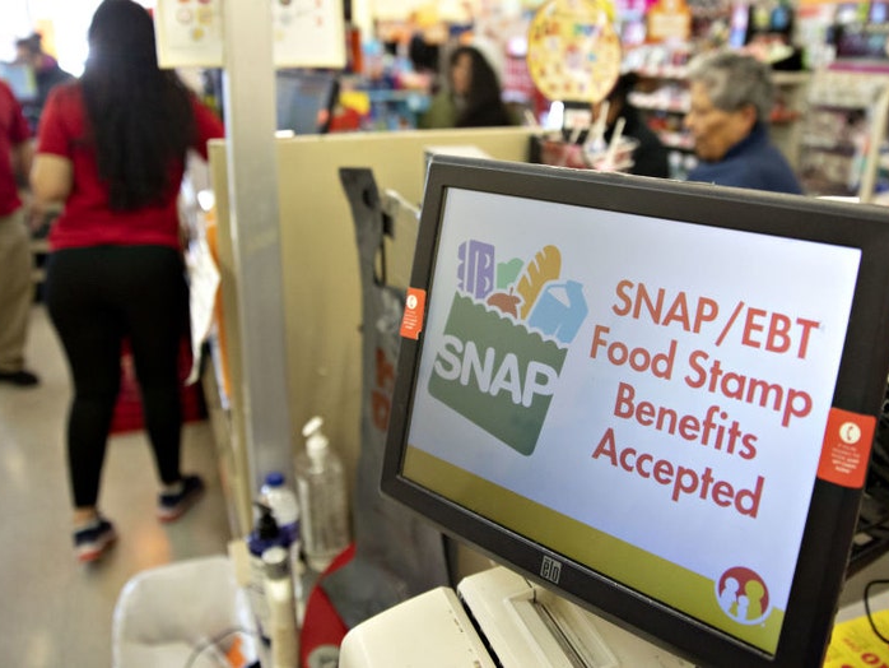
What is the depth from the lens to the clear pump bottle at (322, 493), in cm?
177.1
